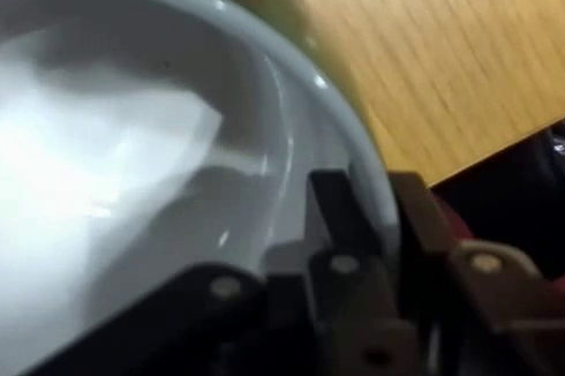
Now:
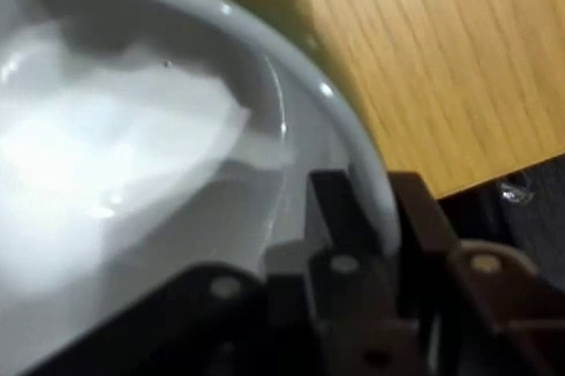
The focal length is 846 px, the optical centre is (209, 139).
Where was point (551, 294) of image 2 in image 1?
on the gripper
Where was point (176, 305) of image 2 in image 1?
on the gripper
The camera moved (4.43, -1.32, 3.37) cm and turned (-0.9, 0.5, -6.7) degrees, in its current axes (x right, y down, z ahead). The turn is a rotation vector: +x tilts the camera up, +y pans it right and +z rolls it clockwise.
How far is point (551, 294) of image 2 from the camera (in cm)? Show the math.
Match in image 1: it moves with the camera, so can't triangulate
Depth ~ 12.1 cm
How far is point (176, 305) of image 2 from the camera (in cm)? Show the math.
Match in image 1: it moves with the camera, so can't triangulate
Depth ~ 11.6 cm
